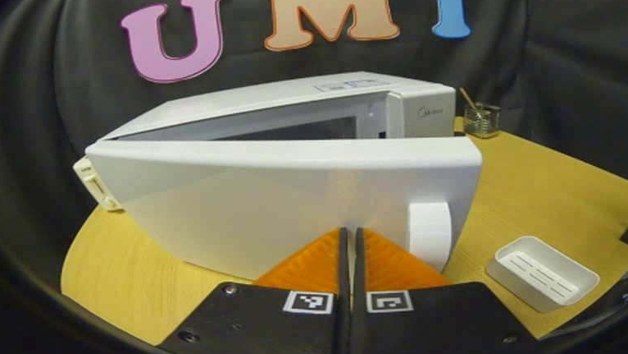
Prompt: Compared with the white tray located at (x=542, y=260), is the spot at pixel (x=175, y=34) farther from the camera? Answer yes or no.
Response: Yes

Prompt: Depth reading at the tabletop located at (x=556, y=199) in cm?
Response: Approx. 31.3 cm

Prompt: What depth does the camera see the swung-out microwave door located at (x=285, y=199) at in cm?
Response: Approx. 15.2 cm

